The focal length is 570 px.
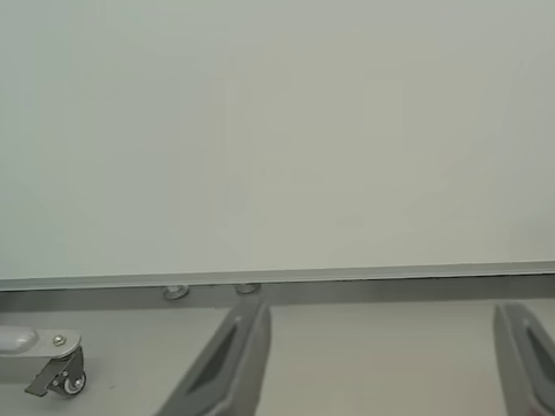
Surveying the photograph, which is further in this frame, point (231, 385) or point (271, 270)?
point (271, 270)

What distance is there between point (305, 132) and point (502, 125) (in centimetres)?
21.7

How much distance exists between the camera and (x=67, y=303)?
920 millimetres

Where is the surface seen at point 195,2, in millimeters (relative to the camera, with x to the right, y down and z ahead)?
(-77, -200, 596)

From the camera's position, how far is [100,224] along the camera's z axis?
77.0cm

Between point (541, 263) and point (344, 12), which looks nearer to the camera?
point (344, 12)

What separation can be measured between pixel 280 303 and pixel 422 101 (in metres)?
0.371

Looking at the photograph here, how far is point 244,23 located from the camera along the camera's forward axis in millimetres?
597

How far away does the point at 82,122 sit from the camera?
27.29 inches

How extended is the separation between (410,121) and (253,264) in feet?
0.941

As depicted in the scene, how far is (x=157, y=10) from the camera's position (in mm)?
607

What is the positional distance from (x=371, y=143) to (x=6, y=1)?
400 millimetres

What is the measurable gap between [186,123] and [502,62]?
34.8 centimetres

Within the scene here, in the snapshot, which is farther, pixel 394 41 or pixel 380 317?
pixel 380 317

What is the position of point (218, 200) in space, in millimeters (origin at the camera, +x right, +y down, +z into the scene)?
(-69, -7, 717)

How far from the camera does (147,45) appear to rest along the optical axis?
62.9 centimetres

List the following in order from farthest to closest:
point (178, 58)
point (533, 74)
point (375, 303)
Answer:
point (375, 303), point (178, 58), point (533, 74)

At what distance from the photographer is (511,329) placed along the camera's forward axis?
0.092m

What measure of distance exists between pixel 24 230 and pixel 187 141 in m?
0.279

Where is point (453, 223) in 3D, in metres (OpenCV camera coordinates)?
(0.216, 0.019, 0.672)

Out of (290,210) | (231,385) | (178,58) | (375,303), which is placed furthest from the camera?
(375,303)

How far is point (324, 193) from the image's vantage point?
68.3 centimetres

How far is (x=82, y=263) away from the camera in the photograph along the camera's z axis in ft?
2.666
